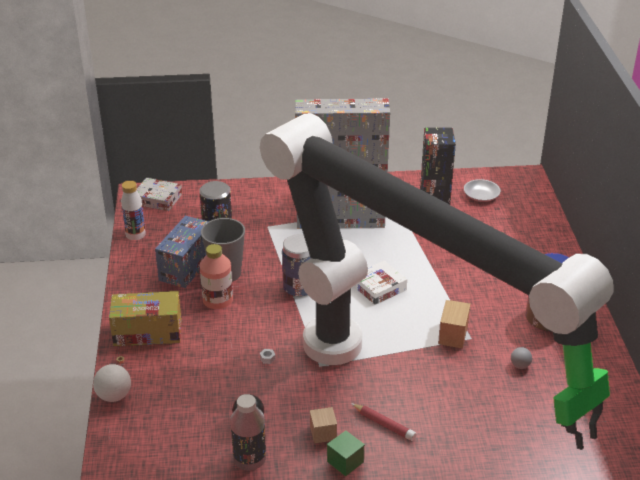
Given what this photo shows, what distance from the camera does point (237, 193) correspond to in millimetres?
2420

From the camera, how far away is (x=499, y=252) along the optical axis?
62.13 inches

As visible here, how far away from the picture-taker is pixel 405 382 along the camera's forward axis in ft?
6.320

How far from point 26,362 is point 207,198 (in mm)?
1306

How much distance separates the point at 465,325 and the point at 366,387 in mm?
224

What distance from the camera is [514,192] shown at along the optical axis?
7.948ft

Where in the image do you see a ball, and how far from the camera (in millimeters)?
[521,358], 1930 millimeters

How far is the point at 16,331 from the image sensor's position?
3.334m

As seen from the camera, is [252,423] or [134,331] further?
[134,331]

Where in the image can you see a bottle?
(248, 434)

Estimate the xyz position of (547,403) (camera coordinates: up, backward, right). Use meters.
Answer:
(-0.295, -1.883, 0.410)

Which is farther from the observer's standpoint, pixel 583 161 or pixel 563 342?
pixel 583 161

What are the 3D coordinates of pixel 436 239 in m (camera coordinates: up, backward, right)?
(0.001, -1.640, 0.183)

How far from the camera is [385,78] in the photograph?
15.369ft

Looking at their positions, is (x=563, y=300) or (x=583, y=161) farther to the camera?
(x=583, y=161)

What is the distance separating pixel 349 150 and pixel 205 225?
33.9cm

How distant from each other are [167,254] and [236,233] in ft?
0.493

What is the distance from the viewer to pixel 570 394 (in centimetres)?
156.5

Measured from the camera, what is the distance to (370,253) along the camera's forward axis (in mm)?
2236
